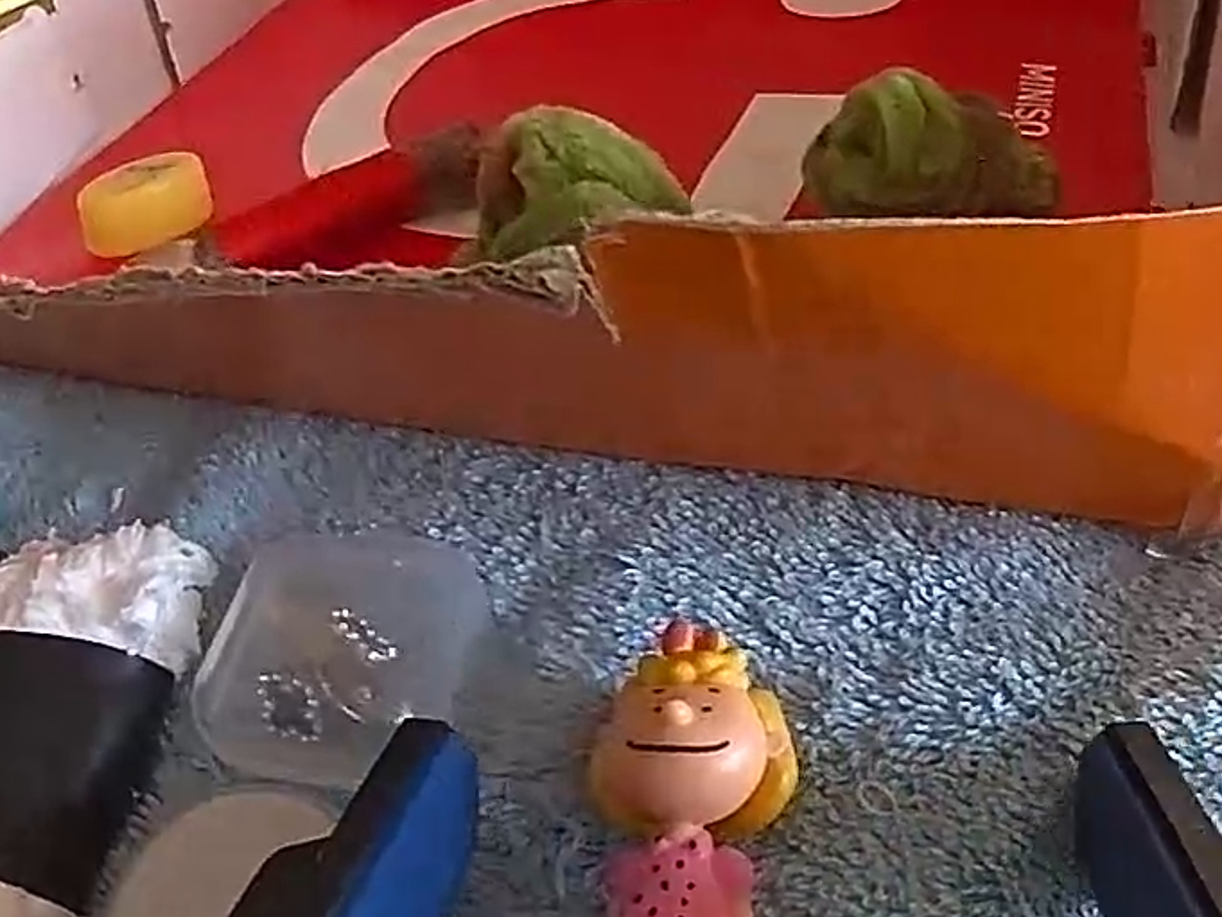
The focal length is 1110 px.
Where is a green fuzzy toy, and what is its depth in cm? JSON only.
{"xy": [912, 149], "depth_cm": 15.5}
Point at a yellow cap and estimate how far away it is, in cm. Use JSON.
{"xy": [144, 205], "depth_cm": 19.4}
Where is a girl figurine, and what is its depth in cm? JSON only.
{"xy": [691, 765], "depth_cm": 11.0}
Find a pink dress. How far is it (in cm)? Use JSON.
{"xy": [682, 894], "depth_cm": 10.4}
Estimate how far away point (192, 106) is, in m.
0.260
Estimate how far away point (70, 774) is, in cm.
11.4
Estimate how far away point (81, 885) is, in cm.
11.0
